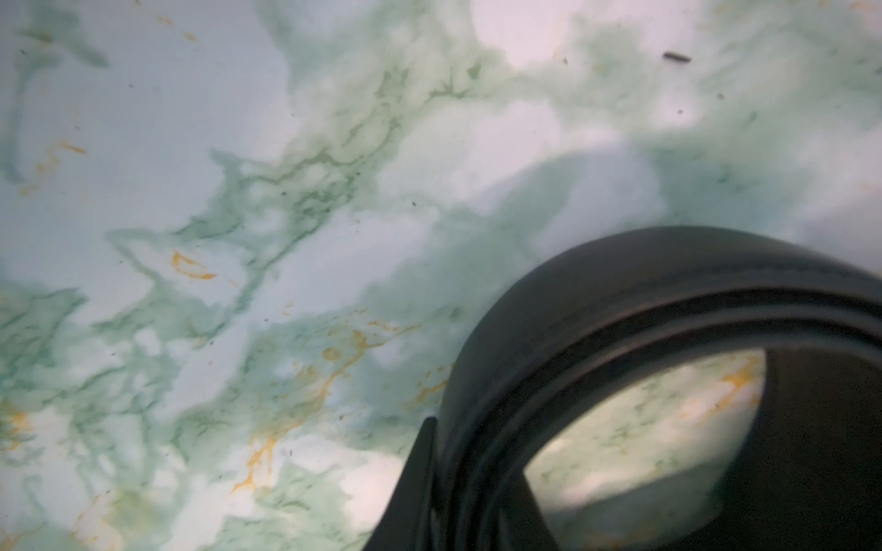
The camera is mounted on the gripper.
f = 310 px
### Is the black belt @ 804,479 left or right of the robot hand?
For the black belt @ 804,479, it's right.

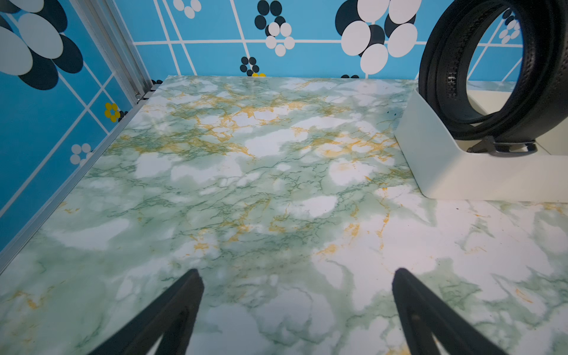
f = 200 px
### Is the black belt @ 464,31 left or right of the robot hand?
For the black belt @ 464,31, it's right.

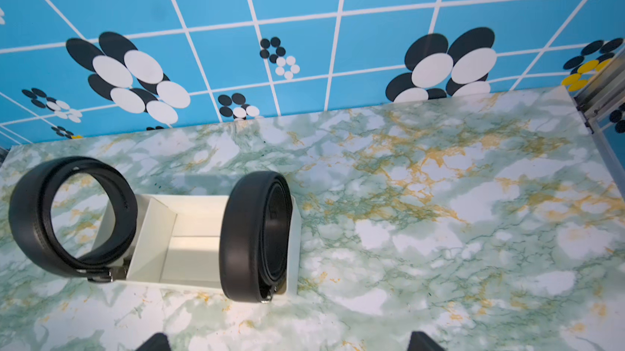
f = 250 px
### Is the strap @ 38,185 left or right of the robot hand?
For the strap @ 38,185, it's left.

